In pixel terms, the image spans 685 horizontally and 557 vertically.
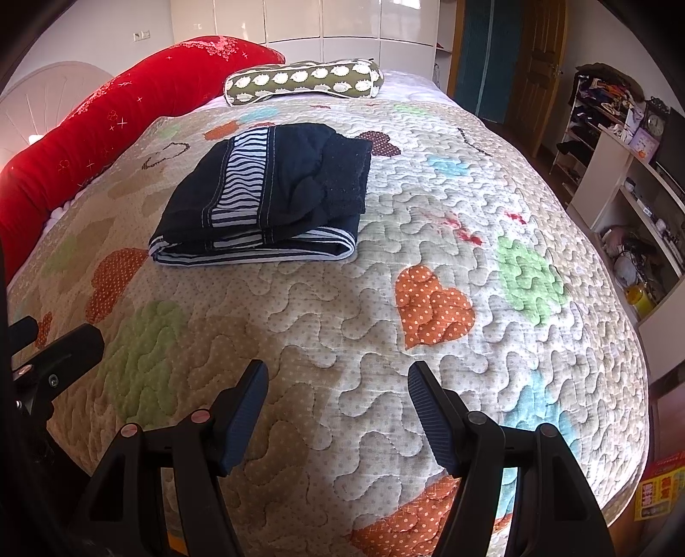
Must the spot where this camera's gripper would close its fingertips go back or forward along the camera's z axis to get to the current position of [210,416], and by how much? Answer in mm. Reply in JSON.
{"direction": "back", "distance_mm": 56}

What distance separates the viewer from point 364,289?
0.567ft

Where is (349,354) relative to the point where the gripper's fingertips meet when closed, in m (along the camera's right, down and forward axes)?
(0.006, -0.003, 0.017)

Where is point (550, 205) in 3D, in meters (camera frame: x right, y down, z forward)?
(0.273, -0.115, 0.240)

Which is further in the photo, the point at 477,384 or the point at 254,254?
the point at 254,254

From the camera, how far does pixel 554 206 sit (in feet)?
0.790

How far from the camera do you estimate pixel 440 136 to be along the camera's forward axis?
0.330 meters

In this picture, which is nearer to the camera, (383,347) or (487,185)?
(383,347)

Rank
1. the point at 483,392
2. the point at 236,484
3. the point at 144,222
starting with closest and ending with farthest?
1. the point at 236,484
2. the point at 483,392
3. the point at 144,222

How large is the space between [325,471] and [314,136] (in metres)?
0.231

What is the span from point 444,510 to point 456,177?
306 millimetres

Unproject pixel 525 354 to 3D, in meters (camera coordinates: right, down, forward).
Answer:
(0.123, 0.039, 0.138)

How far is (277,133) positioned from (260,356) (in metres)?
0.181

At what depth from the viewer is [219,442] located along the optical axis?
0.065 meters

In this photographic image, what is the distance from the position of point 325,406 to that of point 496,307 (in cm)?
13.1

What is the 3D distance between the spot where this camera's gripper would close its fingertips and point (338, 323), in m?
0.035

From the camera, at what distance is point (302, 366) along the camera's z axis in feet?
0.468

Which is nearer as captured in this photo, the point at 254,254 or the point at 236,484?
the point at 236,484

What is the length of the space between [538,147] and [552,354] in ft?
8.276

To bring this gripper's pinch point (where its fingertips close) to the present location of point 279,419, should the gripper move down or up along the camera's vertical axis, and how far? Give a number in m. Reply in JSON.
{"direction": "down", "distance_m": 0.028}

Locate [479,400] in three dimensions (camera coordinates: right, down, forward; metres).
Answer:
(0.080, 0.059, 0.125)

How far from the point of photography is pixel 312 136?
0.187 m

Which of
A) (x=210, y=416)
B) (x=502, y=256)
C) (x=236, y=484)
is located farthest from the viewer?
(x=502, y=256)

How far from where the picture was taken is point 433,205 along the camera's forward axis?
221mm

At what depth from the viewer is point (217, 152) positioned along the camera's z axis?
0.675 ft

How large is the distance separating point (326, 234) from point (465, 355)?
0.122m

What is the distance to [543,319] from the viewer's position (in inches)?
6.01
